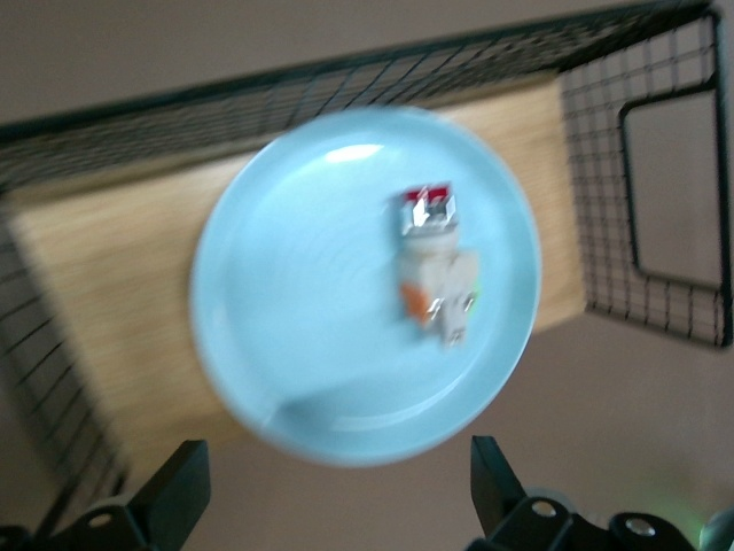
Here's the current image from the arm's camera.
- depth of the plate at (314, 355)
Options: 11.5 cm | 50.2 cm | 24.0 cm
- 24.0 cm
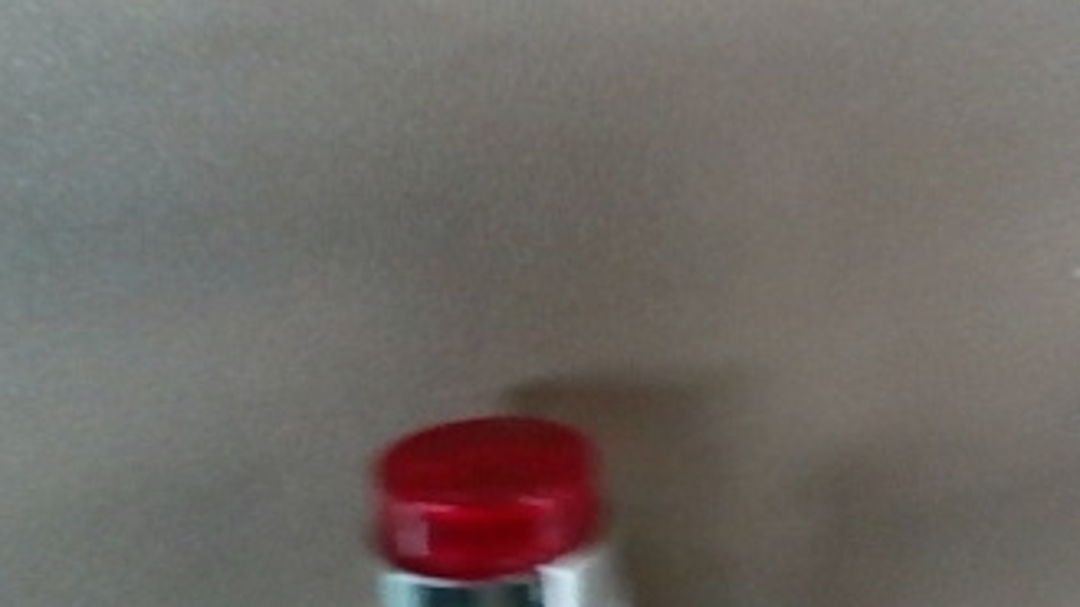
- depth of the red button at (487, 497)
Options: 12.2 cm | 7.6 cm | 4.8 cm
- 12.2 cm
